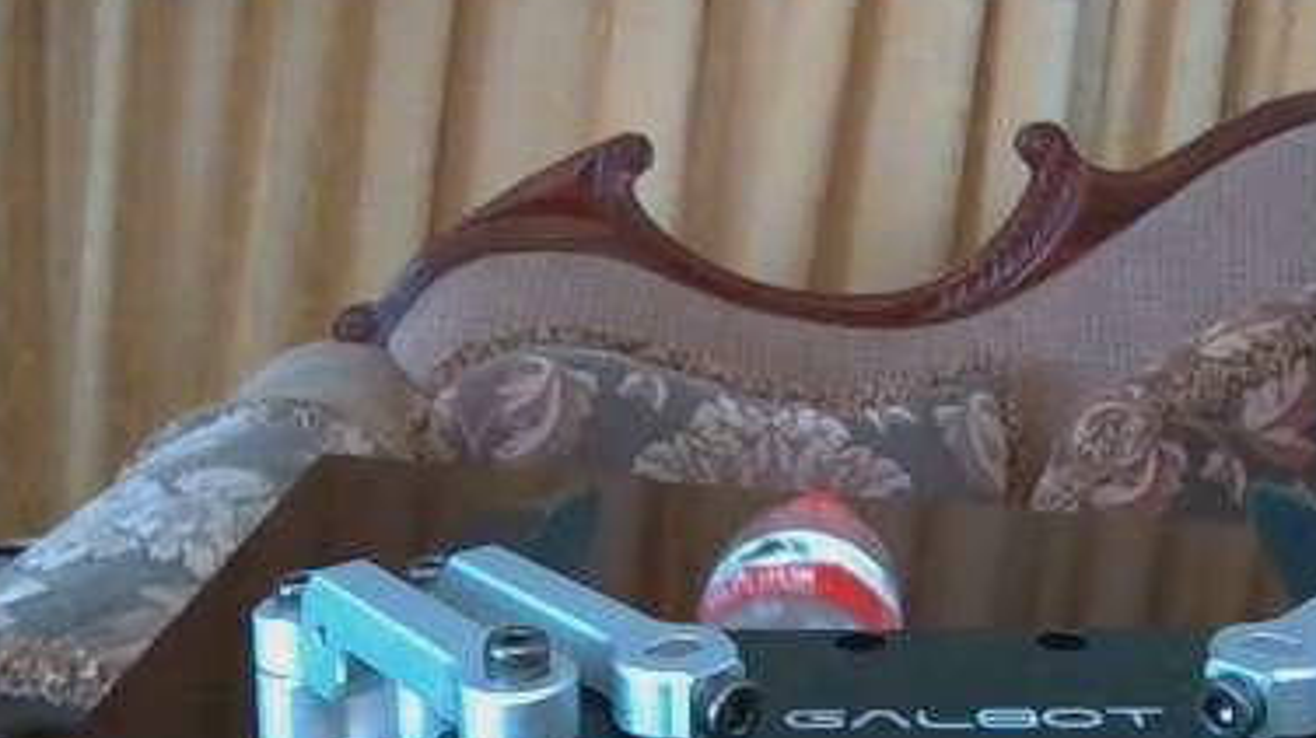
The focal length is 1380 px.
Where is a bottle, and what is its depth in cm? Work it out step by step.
Position in the image: (799, 568)
Edges: (715, 561), (890, 561)
Size in the image = 890 - 715 = 175 px
True size ≈ 5.5 cm
Distance from the camera = focal length · true size / size in the image = 1380 · 5.5 / 175 = 43.4 cm
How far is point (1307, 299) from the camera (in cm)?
172.6
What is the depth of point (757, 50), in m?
2.358
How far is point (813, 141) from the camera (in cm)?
235.9
